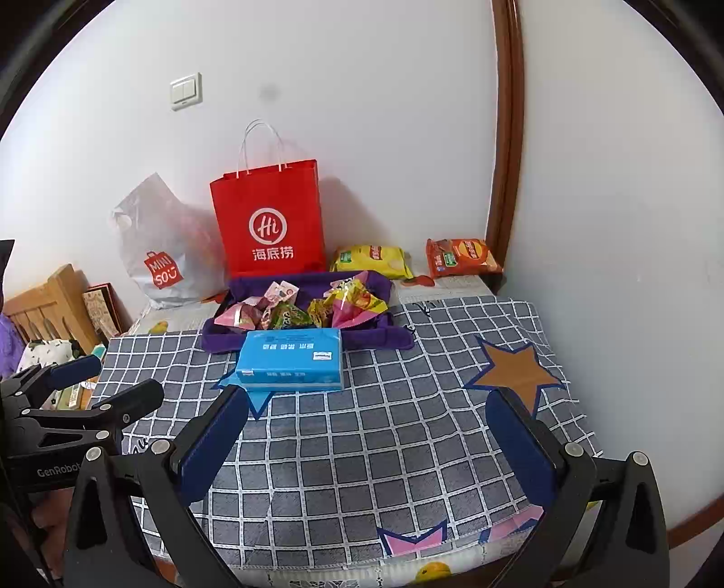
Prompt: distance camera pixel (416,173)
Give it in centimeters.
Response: 61.5

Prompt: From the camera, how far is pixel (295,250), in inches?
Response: 23.1

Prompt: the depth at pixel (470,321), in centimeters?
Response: 52.8

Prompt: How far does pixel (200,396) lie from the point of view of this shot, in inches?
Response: 15.0

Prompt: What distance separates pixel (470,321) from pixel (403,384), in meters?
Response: 0.210

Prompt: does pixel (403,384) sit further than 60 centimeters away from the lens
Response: no

